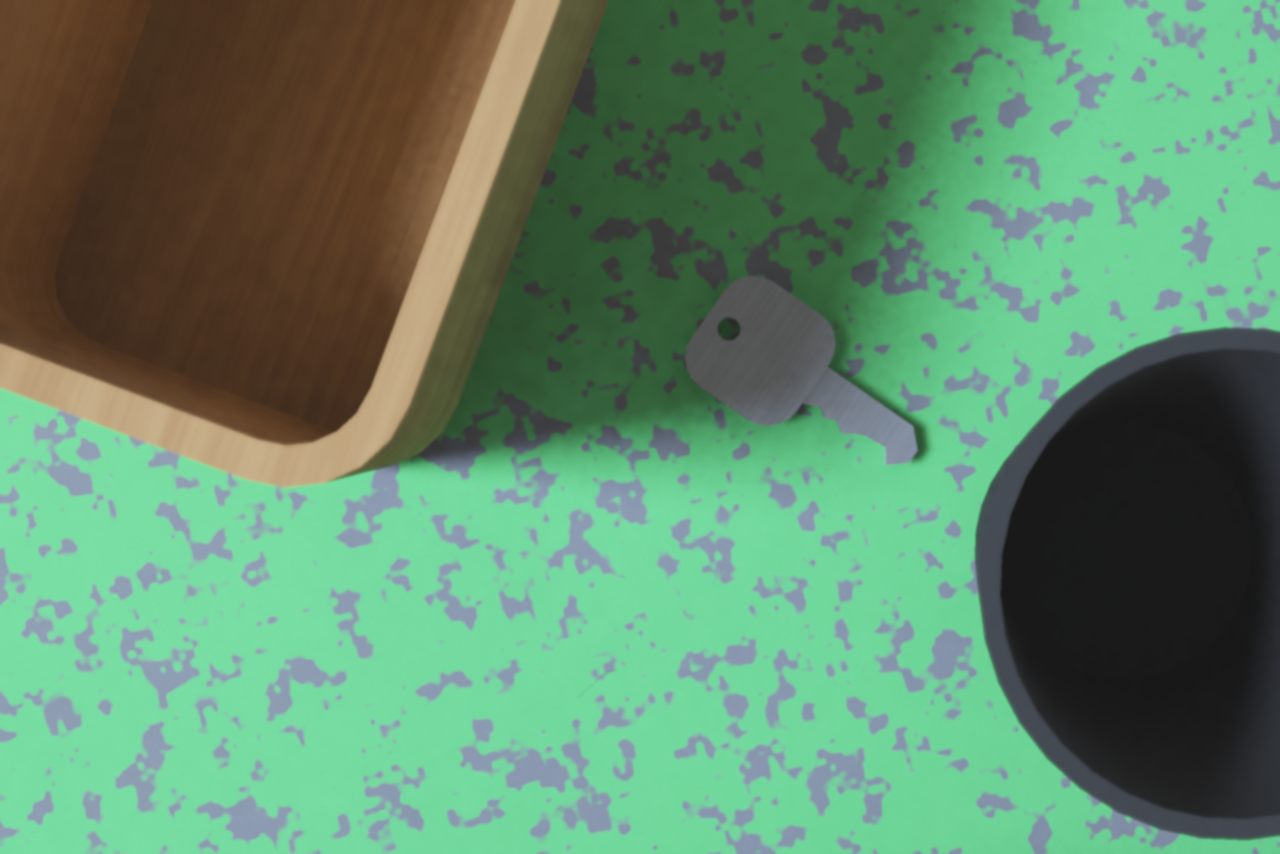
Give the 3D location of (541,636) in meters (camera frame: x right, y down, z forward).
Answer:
(-0.017, 0.036, 0.402)

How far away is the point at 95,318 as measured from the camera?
15.69 inches

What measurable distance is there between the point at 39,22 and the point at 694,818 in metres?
0.172

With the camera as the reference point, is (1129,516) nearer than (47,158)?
No

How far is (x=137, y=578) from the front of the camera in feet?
1.319

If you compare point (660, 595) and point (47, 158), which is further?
point (660, 595)

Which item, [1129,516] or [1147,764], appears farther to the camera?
[1129,516]

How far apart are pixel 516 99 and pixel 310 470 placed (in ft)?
0.190

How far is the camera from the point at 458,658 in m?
0.402

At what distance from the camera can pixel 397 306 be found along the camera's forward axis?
1.307 ft

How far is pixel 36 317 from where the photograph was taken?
1.233 ft

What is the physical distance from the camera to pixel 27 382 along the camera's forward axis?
316 millimetres

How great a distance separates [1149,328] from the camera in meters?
0.401

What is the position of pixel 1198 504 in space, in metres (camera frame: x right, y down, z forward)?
(0.096, 0.013, 0.398)

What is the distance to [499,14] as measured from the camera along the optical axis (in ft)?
1.305

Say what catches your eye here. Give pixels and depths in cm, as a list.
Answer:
- key [785,367]: 39.8 cm

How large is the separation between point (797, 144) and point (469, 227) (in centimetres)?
10.1

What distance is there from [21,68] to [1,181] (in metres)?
0.020
